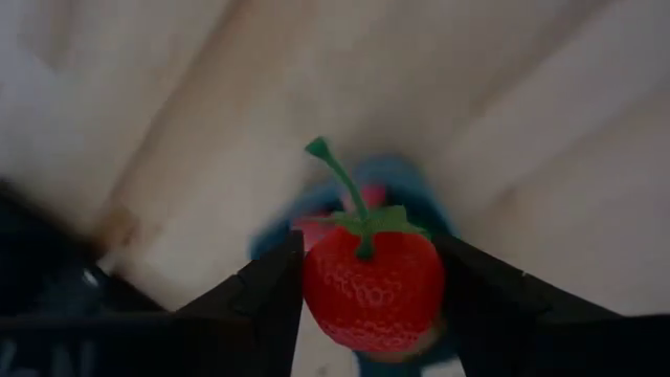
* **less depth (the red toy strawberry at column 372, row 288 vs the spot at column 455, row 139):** red toy strawberry at column 372, row 288
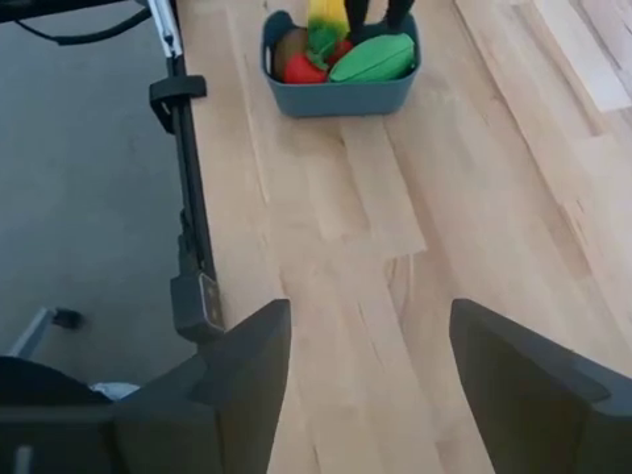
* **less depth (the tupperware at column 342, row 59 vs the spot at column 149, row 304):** tupperware at column 342, row 59
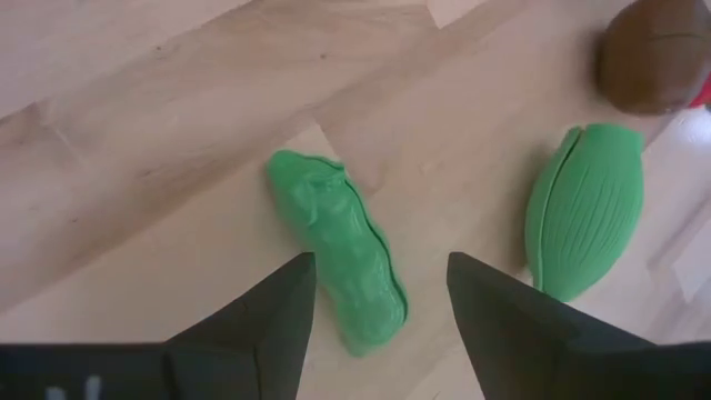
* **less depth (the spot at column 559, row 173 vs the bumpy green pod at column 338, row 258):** bumpy green pod at column 338, row 258
